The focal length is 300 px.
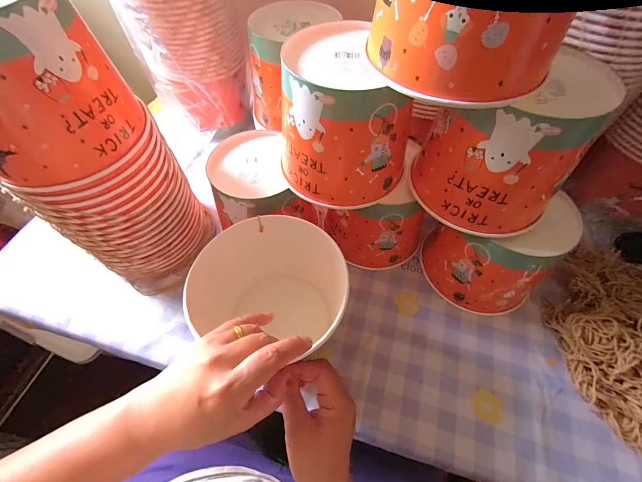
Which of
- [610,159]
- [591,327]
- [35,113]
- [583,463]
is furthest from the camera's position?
[610,159]

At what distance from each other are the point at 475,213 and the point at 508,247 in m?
0.056

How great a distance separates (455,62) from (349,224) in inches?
9.06

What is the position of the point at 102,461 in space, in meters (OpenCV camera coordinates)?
(-0.153, 0.154, 0.211)

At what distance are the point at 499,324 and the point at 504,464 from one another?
0.531 ft

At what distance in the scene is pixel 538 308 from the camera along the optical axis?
422 millimetres

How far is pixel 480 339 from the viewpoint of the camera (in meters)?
0.407

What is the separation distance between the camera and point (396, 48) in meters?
0.233

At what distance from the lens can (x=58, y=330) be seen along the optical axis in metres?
0.414

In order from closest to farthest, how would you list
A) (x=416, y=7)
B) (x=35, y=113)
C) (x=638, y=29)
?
(x=416, y=7), (x=35, y=113), (x=638, y=29)

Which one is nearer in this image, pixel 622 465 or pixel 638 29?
pixel 638 29

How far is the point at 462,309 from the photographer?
42.9 centimetres

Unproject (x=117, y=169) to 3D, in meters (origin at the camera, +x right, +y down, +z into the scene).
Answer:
(-0.216, -0.076, 0.320)

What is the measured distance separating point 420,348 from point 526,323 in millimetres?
155

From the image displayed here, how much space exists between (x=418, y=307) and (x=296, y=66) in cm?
34.0

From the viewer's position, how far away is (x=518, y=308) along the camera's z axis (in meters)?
0.419

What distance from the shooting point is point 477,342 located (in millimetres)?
405

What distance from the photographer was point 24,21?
22.0 centimetres

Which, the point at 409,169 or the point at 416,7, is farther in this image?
the point at 409,169

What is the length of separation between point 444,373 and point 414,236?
0.606 feet

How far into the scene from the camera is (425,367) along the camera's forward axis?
15.24 inches

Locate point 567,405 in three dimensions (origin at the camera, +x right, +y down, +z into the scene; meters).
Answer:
(0.298, 0.198, 0.364)
